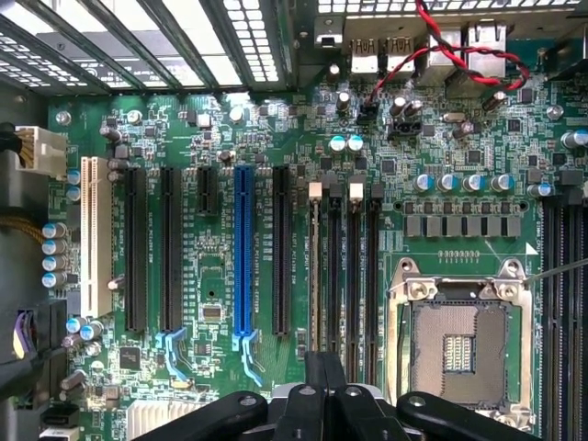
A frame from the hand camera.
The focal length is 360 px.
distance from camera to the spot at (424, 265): 0.20 metres
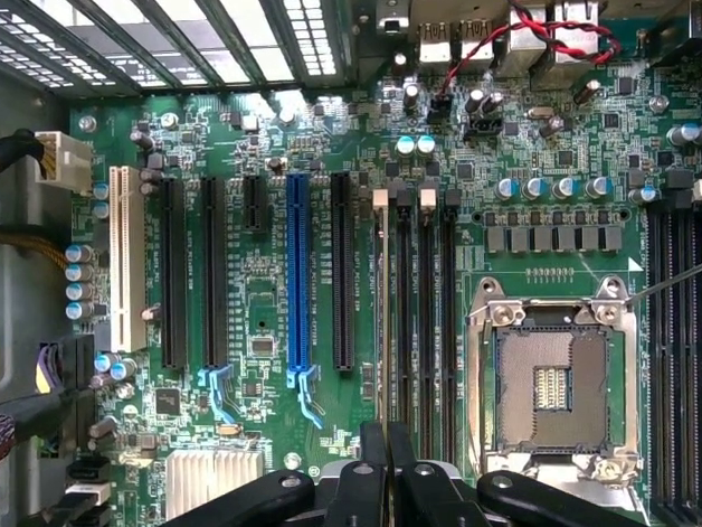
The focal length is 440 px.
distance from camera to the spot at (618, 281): 0.20 metres
